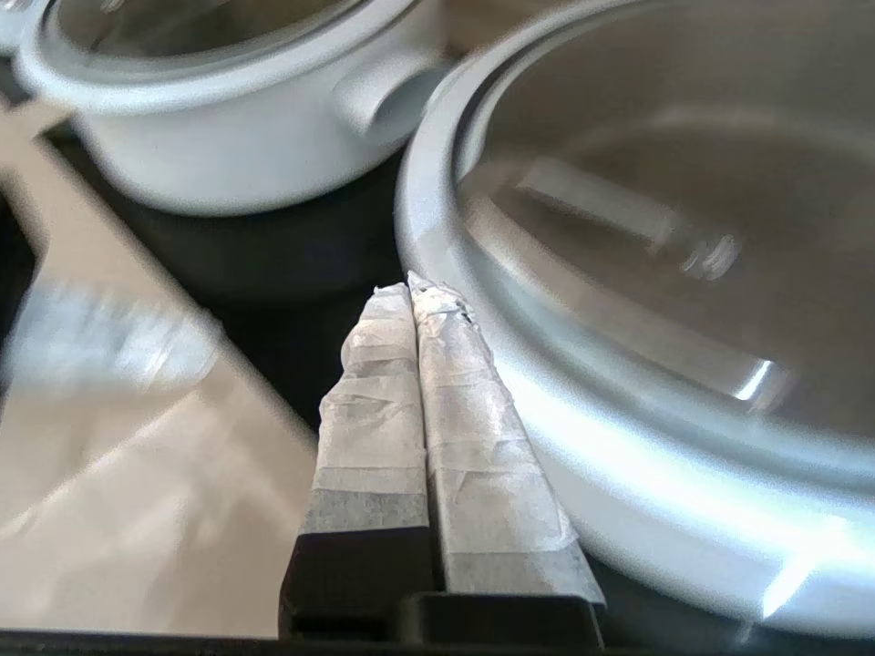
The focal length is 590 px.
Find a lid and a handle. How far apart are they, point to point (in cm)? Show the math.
Lid: at (701, 199), depth ≈ 35.3 cm
Handle: at (385, 89), depth ≈ 36.5 cm
Difference in the image plane ≈ 20.5 cm
Depth difference = 36.5 - 35.3 = 1.2 cm
Total distance = √(difference in the image plane² + depth difference²) = √(20.5² + 1.2²) = 20.5 cm
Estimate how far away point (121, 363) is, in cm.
20.3
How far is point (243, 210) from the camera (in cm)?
45.0
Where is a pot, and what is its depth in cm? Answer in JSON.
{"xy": [247, 98], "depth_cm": 37.2}
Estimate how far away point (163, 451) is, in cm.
34.0
